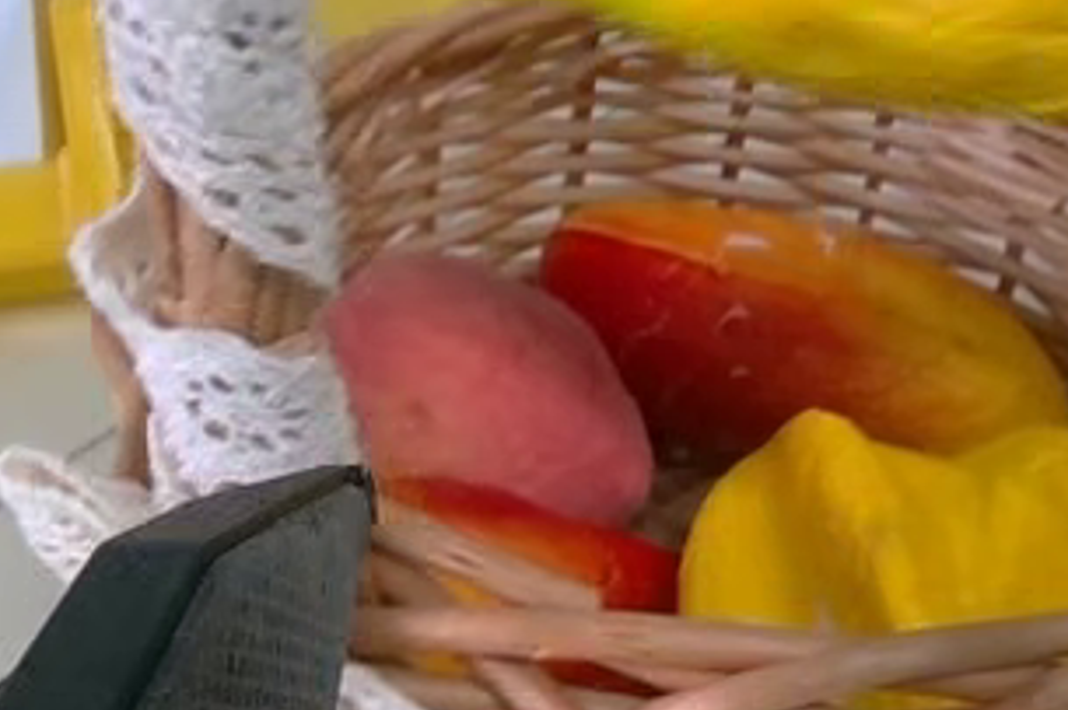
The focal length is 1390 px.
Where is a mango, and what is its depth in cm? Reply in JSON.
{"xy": [733, 316], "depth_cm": 27.5}
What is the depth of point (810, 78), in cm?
16.8
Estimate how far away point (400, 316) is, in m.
0.255
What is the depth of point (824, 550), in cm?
19.6
